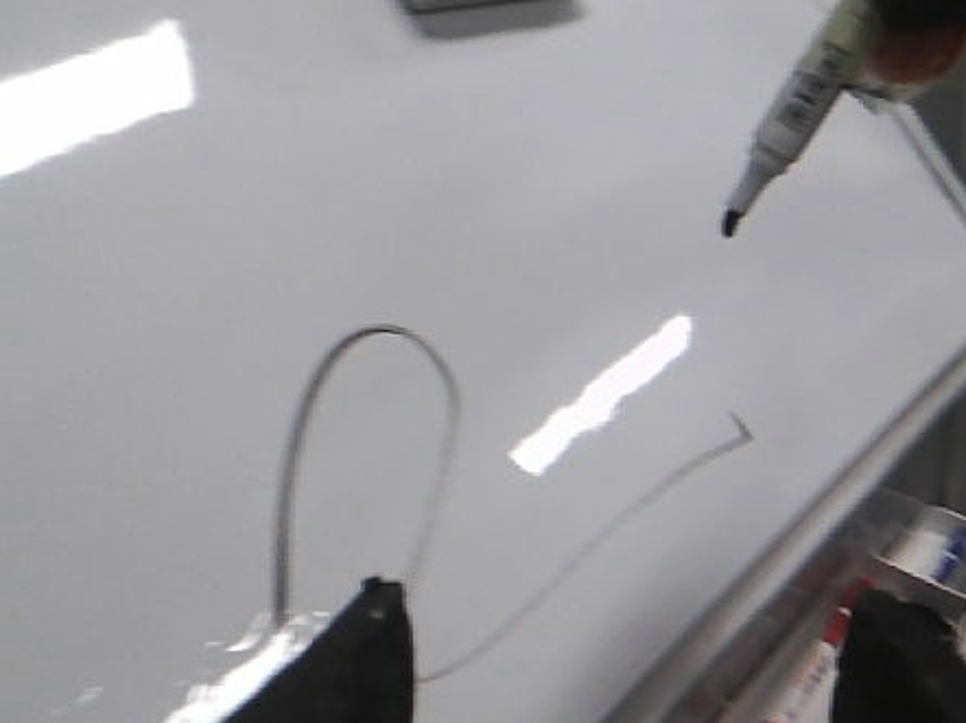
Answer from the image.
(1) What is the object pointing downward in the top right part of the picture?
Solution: It is an uncapped marker with a black tip.
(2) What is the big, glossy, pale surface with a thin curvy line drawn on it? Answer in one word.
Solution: Whiteboard
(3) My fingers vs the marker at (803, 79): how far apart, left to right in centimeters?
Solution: right: 4.9
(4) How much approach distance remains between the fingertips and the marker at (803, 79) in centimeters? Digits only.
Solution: 19.3
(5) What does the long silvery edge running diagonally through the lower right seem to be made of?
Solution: Shiny metal
